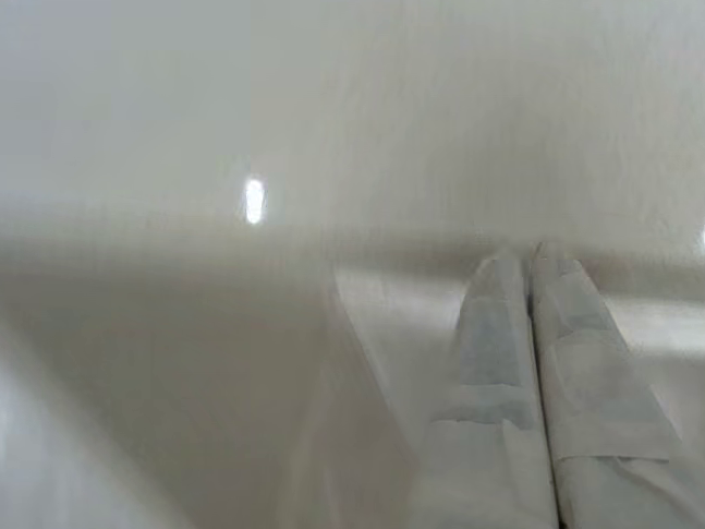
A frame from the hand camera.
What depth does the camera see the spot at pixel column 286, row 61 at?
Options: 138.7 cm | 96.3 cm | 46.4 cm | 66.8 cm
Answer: 46.4 cm
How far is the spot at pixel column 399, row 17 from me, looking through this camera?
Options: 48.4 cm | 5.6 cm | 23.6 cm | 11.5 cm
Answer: 48.4 cm
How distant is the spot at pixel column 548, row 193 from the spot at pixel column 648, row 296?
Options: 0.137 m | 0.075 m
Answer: 0.075 m
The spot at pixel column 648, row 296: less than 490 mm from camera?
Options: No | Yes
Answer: Yes
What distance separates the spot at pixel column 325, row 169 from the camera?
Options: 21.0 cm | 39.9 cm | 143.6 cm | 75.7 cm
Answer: 39.9 cm
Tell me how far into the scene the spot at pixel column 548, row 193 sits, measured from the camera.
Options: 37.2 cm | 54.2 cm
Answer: 37.2 cm
